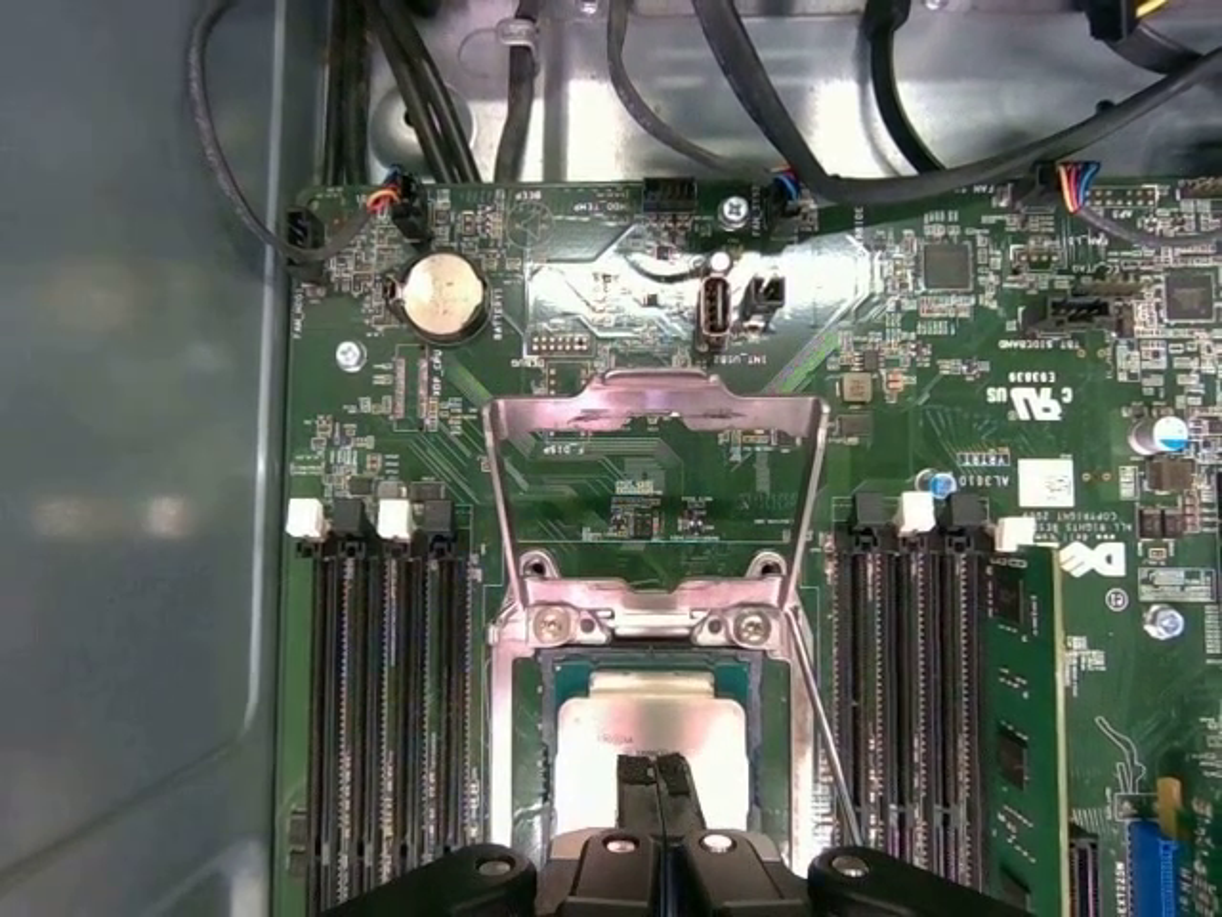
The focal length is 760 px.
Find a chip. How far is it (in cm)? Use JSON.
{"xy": [948, 258], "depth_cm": 18.3}
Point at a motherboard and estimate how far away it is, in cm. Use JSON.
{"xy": [659, 457], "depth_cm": 18.3}
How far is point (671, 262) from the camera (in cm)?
18.6
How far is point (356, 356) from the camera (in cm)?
18.6
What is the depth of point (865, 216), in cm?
18.5
